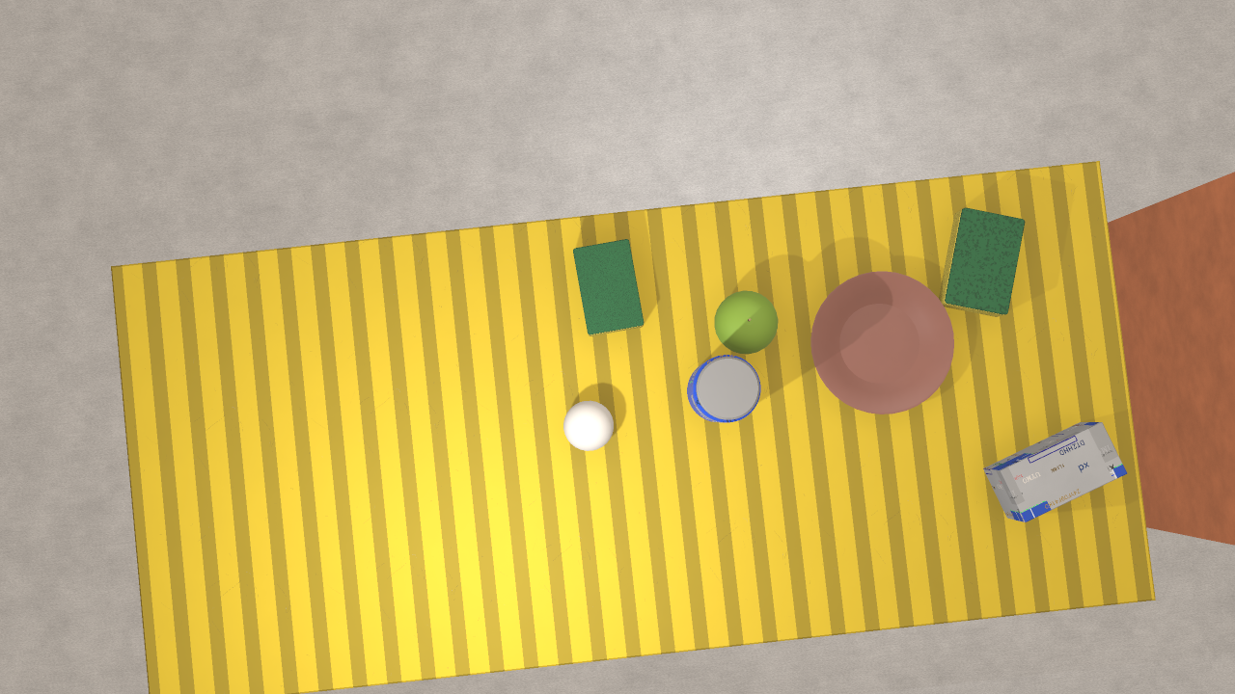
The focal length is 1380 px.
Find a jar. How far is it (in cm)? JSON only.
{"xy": [724, 388], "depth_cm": 144.2}
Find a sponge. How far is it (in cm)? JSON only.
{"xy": [608, 287], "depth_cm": 155.3}
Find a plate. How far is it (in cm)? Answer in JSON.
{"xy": [882, 342], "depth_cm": 158.5}
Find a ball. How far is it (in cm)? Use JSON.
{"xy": [589, 425], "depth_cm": 152.6}
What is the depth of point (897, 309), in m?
1.587
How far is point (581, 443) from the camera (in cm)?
153.5
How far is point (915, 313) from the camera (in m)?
1.583
